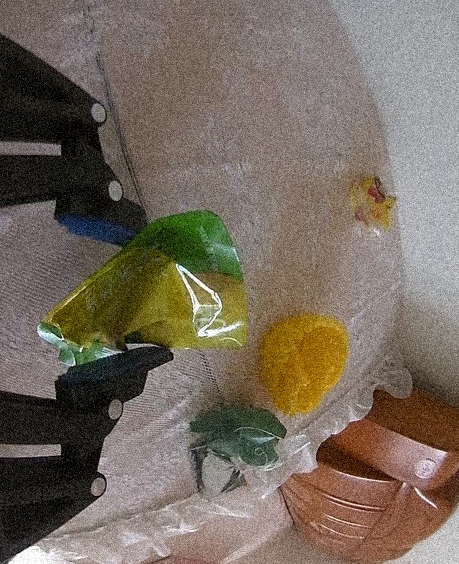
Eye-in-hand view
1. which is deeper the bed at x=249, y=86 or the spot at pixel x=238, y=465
The spot at pixel x=238, y=465.
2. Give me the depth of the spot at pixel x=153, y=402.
18.1 cm.
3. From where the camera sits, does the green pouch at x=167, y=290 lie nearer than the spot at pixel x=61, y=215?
No.
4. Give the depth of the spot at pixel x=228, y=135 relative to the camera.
16.6 cm.
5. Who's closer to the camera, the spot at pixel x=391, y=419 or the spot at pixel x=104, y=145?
The spot at pixel x=104, y=145.
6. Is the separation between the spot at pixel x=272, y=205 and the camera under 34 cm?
Yes.
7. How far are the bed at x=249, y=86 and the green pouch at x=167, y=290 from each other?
17.4 cm.
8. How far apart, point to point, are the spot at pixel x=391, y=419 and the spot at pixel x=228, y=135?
39.1 cm.
